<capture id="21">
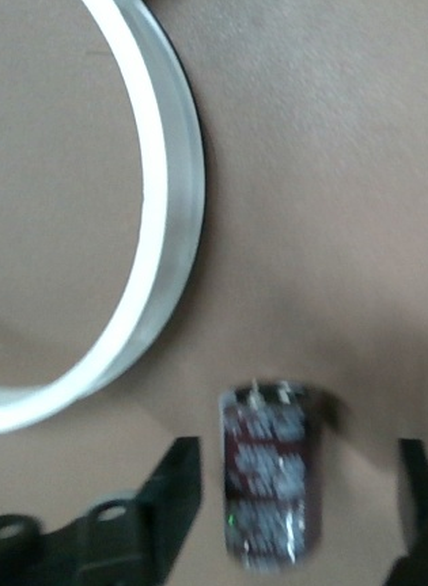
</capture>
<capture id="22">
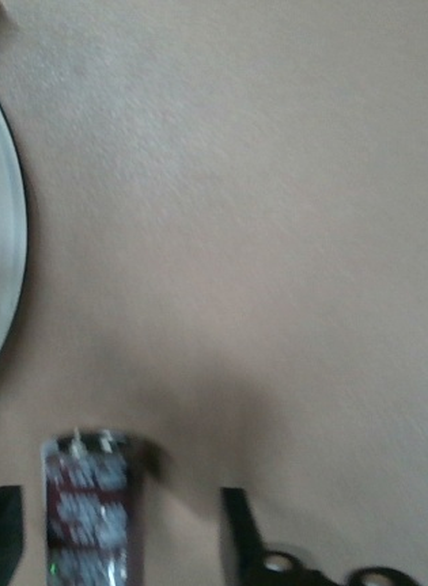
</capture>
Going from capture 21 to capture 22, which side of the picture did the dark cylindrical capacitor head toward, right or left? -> left
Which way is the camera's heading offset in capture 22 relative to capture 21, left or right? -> right
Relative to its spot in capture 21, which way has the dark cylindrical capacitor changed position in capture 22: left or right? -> left
